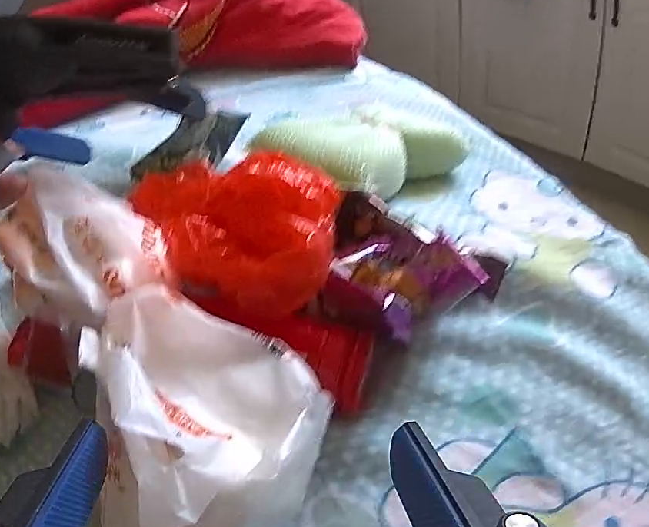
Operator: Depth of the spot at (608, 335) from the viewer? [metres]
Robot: 0.193
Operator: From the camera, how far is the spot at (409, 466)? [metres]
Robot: 0.102
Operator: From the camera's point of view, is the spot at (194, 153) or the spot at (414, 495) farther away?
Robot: spot at (194, 153)
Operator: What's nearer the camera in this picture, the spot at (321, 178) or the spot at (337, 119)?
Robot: spot at (321, 178)
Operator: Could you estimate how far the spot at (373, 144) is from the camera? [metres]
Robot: 0.243
